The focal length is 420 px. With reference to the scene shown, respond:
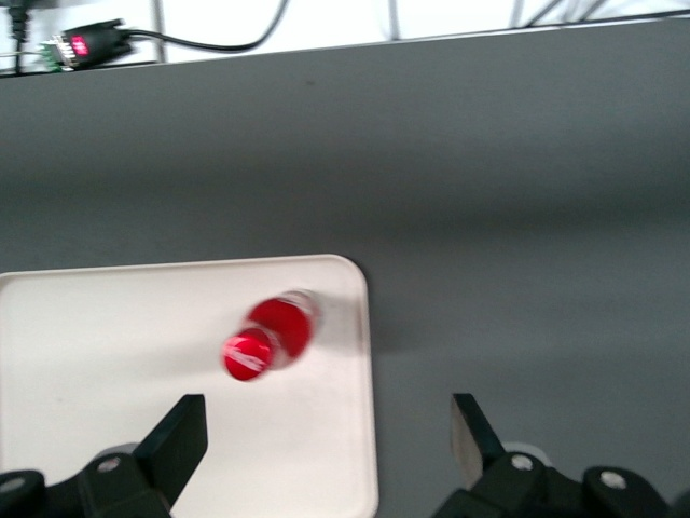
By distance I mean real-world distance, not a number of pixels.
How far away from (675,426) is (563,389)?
0.382 feet

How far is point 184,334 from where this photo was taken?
1.322 ft

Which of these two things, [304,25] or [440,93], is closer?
[440,93]

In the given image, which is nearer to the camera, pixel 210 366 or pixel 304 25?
pixel 210 366

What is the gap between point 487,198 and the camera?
0.407m

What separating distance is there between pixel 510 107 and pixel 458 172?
0.083 metres

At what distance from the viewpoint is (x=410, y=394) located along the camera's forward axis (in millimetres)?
403

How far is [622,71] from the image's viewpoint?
41.1cm

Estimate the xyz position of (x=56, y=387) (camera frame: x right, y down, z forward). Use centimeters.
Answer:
(-28.7, 12.5, 40.2)

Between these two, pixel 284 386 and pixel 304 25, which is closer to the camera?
pixel 284 386

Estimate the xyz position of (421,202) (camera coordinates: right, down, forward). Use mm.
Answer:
(69, -56, 407)

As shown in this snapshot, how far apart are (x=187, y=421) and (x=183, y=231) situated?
12.33 inches

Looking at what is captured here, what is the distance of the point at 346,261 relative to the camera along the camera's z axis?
0.403 meters

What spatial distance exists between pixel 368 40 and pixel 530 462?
1.471 ft

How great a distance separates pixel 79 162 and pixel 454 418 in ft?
1.424

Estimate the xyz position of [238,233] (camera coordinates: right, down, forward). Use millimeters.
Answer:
(-108, -25, 405)

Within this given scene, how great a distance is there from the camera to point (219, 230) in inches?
15.96

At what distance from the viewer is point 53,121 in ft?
1.338

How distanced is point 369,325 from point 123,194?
273mm

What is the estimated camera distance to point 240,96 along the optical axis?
40.9cm

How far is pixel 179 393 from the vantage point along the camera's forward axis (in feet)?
1.319
